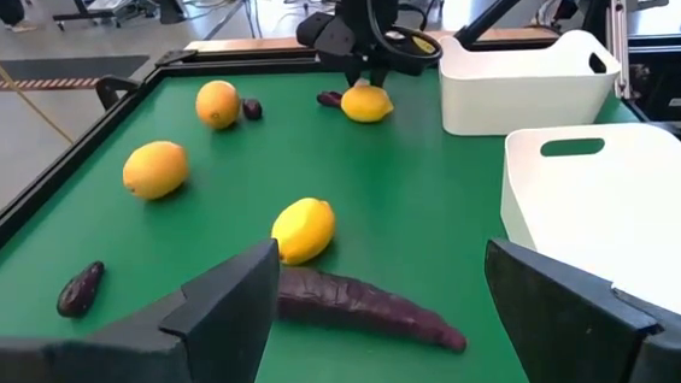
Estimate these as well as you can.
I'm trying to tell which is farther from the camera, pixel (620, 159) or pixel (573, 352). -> pixel (620, 159)
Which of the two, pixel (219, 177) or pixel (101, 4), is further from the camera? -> pixel (101, 4)
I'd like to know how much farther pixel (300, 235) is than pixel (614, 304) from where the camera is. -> approx. 27.2 centimeters
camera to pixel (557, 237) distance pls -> approx. 34.9 centimeters
